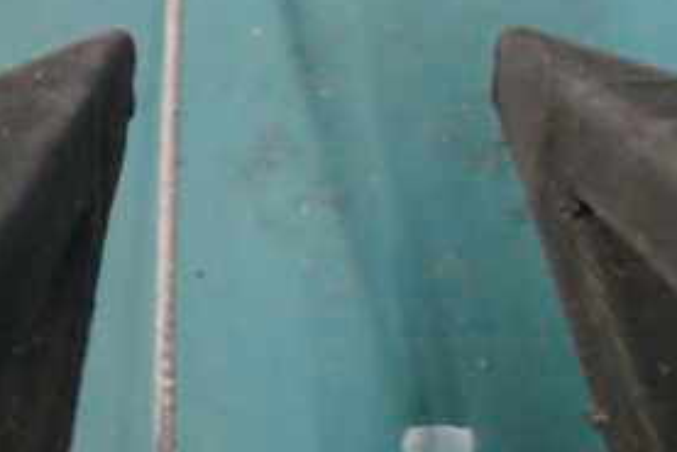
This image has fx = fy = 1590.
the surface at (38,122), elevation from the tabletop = 12 cm
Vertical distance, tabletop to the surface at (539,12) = 0 cm
